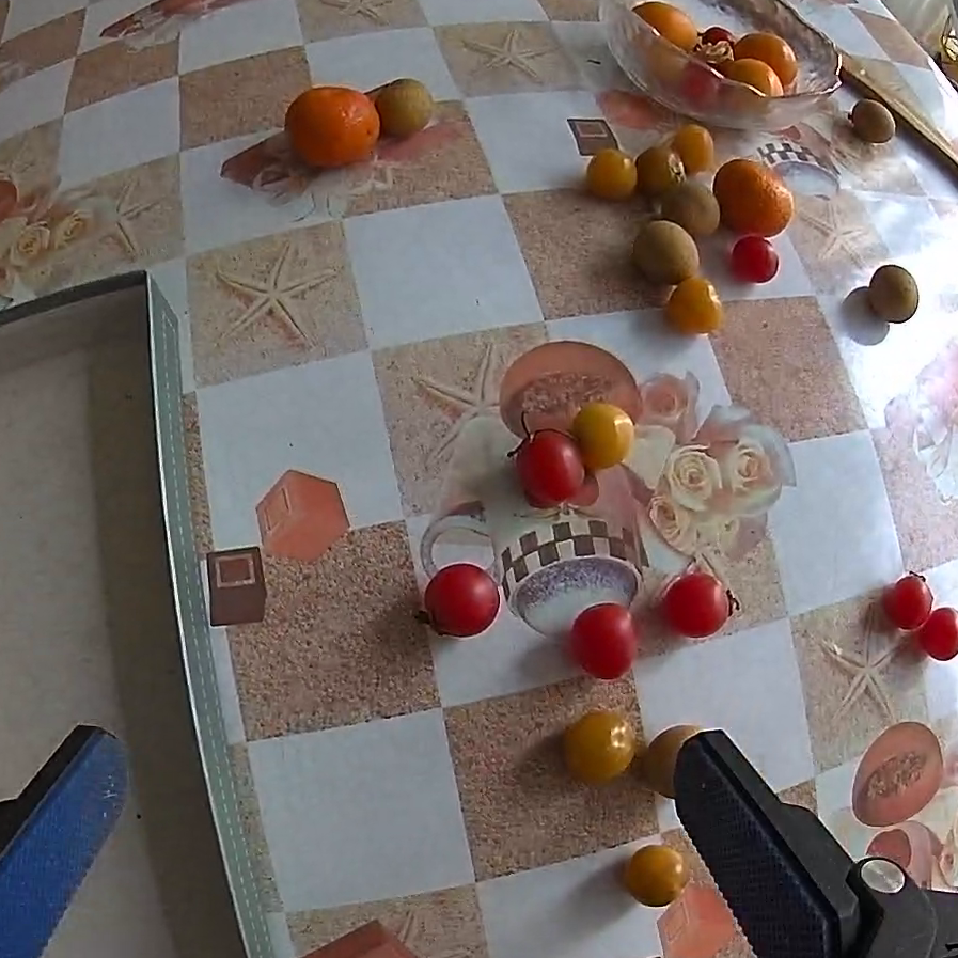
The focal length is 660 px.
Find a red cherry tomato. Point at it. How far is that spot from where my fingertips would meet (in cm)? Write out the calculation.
Where the fingertips would meet: pixel (394, 713), depth ≈ 13.1 cm
Red cherry tomato: pixel (606, 640), depth ≈ 19.6 cm
Ahead = object depth - fingertip depth = 19.6 - 13.1 = 6.5 cm
Right of the fingertips ≈ 6.5 cm
Down from the fingertips ≈ -0.4 cm
Distance = √(ahead² + right² + down²) = √(6.5² + 6.5² + (-0.4)²) = 9.2 cm
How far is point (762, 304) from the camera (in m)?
0.23
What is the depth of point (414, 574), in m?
0.22
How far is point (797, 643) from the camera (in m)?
0.21
